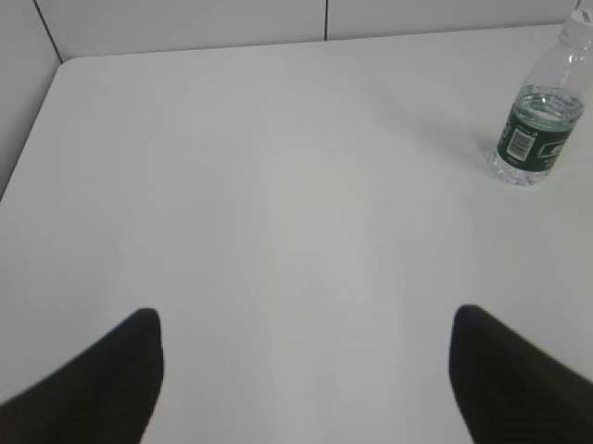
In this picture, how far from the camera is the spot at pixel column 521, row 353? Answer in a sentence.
That's 9.2 cm.
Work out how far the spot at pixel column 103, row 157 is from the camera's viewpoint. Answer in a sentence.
I'd say 53.4 cm.
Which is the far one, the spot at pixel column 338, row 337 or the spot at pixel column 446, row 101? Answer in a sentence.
The spot at pixel column 446, row 101 is the more distant one.
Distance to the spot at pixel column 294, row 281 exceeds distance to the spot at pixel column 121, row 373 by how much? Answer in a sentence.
Depth difference is 32.0 cm.
